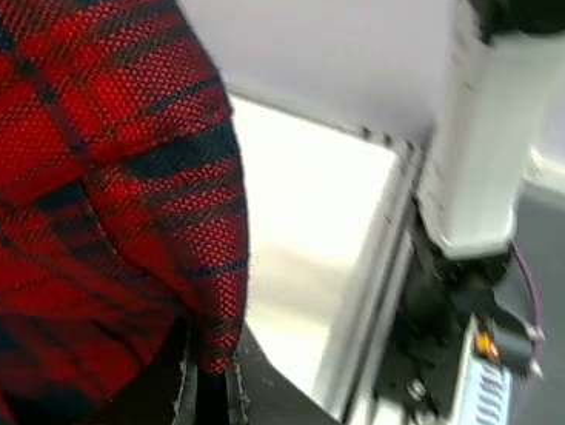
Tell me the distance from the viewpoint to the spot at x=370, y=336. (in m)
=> Approximately 0.575 meters
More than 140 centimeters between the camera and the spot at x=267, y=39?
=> No
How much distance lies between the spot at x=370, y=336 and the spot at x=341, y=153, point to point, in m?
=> Approximately 0.252 meters
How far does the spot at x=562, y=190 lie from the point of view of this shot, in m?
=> Approximately 0.761 meters
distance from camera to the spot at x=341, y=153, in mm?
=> Approximately 741 millimeters
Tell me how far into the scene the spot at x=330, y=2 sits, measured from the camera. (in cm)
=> Approximately 74.0 centimeters
